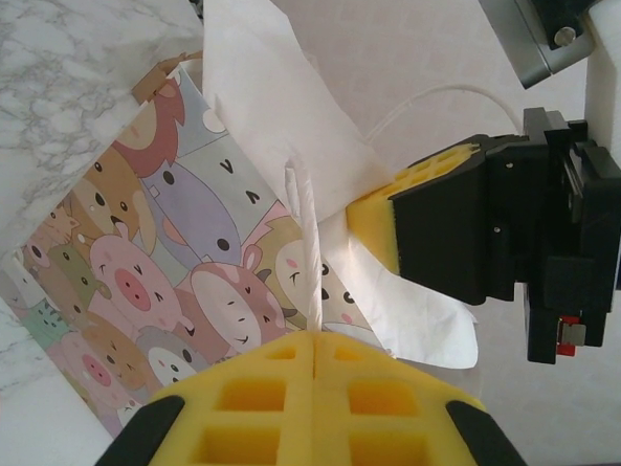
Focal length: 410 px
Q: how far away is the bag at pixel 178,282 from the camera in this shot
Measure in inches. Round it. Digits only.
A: 8
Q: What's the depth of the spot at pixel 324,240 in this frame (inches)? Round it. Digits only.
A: 7
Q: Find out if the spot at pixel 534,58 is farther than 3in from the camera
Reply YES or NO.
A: YES
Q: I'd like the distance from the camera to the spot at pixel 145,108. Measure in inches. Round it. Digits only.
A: 6
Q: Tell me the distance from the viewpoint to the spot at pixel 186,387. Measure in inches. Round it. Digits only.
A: 3
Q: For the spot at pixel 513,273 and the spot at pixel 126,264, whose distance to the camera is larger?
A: spot at pixel 126,264
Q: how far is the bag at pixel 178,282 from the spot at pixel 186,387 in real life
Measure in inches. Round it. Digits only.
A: 5
